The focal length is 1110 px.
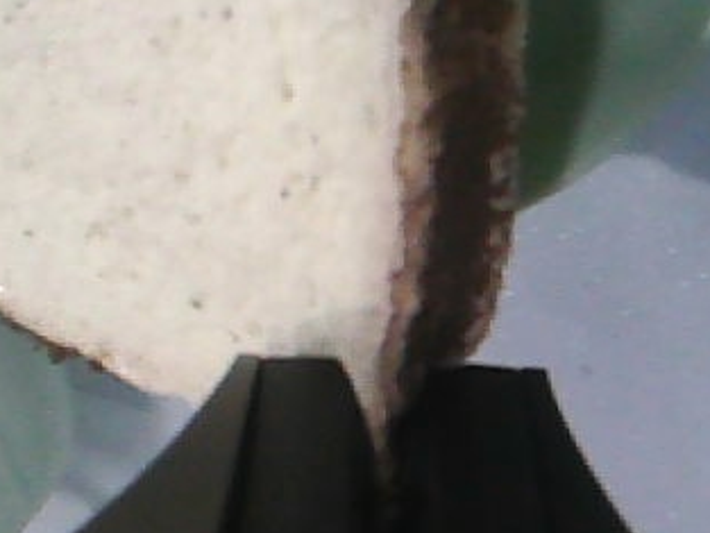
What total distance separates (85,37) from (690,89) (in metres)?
0.08

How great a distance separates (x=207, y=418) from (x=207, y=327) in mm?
39

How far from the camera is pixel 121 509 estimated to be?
86mm

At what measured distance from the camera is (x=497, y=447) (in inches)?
3.83

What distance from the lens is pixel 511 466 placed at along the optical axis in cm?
9.5

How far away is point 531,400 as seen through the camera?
0.10 m

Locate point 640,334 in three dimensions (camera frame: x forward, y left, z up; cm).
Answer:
(15.0, -3.9, -0.9)

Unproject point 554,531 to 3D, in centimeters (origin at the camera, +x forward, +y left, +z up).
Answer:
(8.7, -1.5, -2.0)

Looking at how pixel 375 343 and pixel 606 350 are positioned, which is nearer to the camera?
pixel 375 343

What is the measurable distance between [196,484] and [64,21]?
0.08 metres

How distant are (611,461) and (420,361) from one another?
0.226ft

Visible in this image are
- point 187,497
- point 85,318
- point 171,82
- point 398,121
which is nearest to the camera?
point 187,497

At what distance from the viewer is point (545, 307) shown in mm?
157

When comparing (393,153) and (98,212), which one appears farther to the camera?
(98,212)

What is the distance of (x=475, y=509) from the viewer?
90 millimetres

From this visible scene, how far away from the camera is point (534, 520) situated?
88 millimetres

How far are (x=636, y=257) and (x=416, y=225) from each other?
0.162 ft

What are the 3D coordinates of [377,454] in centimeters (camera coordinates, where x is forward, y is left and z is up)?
(10.9, -0.2, -1.8)

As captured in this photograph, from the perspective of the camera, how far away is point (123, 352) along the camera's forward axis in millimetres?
152

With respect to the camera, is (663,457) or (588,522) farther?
(663,457)

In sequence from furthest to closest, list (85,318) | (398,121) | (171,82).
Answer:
(85,318) → (171,82) → (398,121)

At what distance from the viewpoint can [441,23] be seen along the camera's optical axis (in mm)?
99
